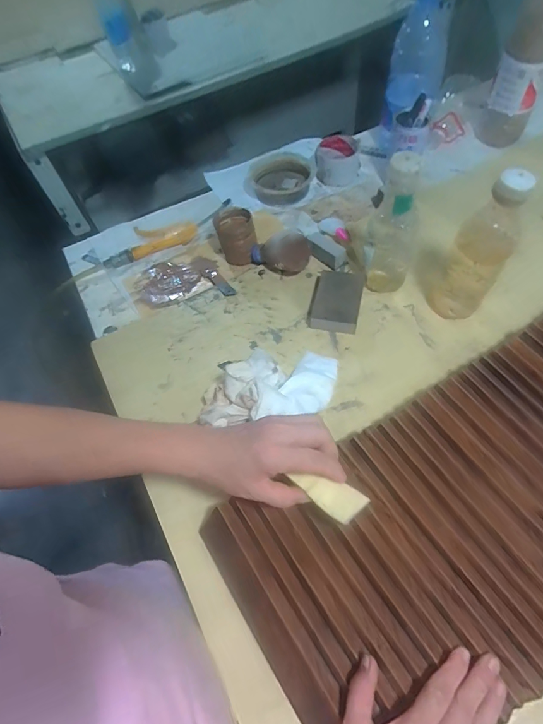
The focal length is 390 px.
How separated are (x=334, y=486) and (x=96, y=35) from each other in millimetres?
1490

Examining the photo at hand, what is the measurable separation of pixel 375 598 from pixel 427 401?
22.3 centimetres

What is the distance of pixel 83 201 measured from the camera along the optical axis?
1.42 m

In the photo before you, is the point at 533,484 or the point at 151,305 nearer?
the point at 533,484

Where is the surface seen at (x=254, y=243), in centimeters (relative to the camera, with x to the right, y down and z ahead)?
(-2.8, -19.7, 67.5)

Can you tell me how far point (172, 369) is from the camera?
23.06 inches

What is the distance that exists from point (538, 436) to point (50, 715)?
481 mm

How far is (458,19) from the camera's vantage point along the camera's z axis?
4.007ft

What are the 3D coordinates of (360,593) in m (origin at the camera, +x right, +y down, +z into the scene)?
(0.087, 0.226, 0.359)

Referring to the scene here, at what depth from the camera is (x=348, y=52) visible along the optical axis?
4.444ft

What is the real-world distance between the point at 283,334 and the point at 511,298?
35.3 cm

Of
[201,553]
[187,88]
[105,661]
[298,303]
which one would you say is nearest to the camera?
[105,661]

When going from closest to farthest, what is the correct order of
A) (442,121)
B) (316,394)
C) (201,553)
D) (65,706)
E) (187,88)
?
(65,706) < (201,553) < (316,394) < (442,121) < (187,88)

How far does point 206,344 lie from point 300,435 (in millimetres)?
293

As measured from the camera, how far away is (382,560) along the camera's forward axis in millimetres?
370

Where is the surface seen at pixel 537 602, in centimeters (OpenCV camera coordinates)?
(24.9, 22.6, 33.7)

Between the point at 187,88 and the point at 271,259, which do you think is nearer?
the point at 271,259

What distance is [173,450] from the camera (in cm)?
35.9

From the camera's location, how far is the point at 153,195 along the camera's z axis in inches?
56.31

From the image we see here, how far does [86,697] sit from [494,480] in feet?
1.30

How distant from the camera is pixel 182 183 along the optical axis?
141.1 cm

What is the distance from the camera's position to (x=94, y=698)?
21.2cm
